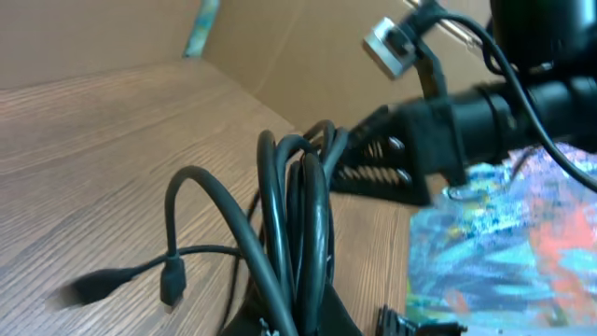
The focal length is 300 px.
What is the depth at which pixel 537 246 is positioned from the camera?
32.64 inches

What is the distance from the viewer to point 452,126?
19.8cm

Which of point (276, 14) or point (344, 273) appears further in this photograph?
point (276, 14)

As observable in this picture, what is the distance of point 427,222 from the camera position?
915 mm

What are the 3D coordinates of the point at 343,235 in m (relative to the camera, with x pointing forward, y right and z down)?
(0.664, 0.097, 0.147)

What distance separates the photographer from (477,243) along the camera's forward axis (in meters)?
0.886

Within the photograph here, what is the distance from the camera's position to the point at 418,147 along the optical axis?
0.188 m

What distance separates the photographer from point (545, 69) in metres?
0.209

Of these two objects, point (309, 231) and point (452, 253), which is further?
point (452, 253)

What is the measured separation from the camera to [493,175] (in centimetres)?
79.1

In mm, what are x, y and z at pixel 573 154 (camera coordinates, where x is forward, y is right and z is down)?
(700, 639, -33)

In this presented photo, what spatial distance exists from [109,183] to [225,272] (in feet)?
0.745

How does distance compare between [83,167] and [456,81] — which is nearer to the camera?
[83,167]

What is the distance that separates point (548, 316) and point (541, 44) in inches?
41.52

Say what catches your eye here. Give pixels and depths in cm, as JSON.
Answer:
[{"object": "cardboard wall", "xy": [307, 47], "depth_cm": 79.9}]

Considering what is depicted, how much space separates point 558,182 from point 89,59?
110.1 cm

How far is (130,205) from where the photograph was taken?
0.460m

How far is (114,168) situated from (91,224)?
0.366ft
